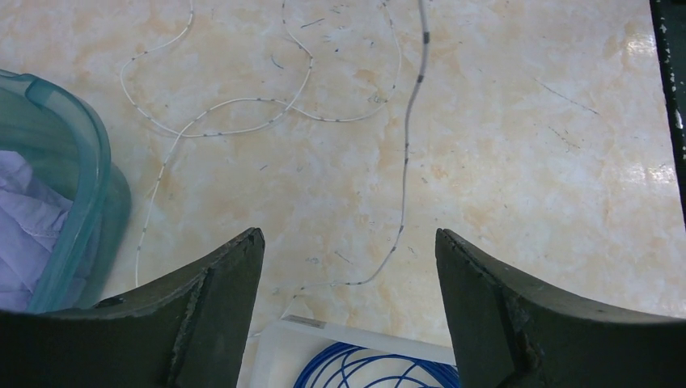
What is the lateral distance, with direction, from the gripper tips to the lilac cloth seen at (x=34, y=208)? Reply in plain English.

The side-to-side move that centers the gripper on the lilac cloth is 0.221 m left.

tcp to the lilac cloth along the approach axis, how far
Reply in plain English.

Along the gripper's pointing direction, the lilac cloth lies ahead of the fingertips by 0.067 m.

